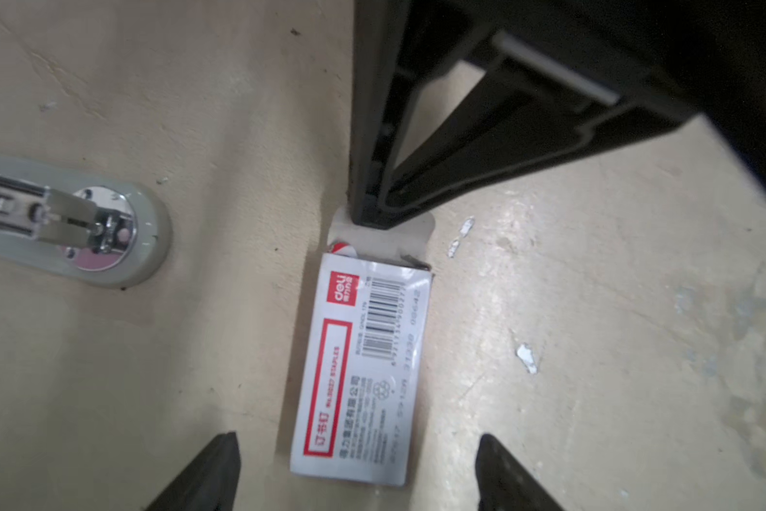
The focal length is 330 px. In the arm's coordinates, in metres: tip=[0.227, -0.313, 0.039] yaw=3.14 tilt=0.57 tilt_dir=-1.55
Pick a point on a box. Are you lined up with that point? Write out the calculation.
Box: pixel (351, 440)
Going straight down, the gripper lands at: (351, 435)
Error right in the image ≈ 0.000 m
Error up in the image ≈ -0.002 m
Image right, in the arm's axes = (cos(yaw), sin(yaw)) = (cos(3.14), sin(3.14)) = (-1.000, 0.002)
Image up, in the arm's axes = (-sin(yaw), cos(yaw)) = (-0.002, -1.000)
Move = error right × image right + error up × image up = 0.000 × (-1.000, 0.002) + (-0.002) × (-0.002, -1.000) = (0.000, 0.002) m
Goal = tip + move = (0.227, -0.313) + (0.000, 0.002) = (0.227, -0.311) m
Distance to move = √(0.000² + 0.002²) = 0.002 m
Lined up (within 0.02 m)? 0.002 < 0.02, so yes
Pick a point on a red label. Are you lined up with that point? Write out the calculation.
Red label: pixel (344, 282)
Going straight down, the gripper lands at: (351, 435)
Error right in the image ≈ -0.002 m
Error up in the image ≈ 0.048 m
Image right, in the arm's axes = (cos(yaw), sin(yaw)) = (cos(3.14), sin(3.14)) = (-1.000, 0.002)
Image up, in the arm's axes = (-sin(yaw), cos(yaw)) = (-0.002, -1.000)
Move = error right × image right + error up × image up = -0.002 × (-1.000, 0.002) + 0.048 × (-0.002, -1.000) = (0.002, -0.048) m
Goal = tip + move = (0.227, -0.313) + (0.002, -0.048) = (0.229, -0.361) m
Distance to move = √(0.002² + (-0.048)²) = 0.048 m
Lined up (within 0.02 m)? 0.048 ≥ 0.02, so no
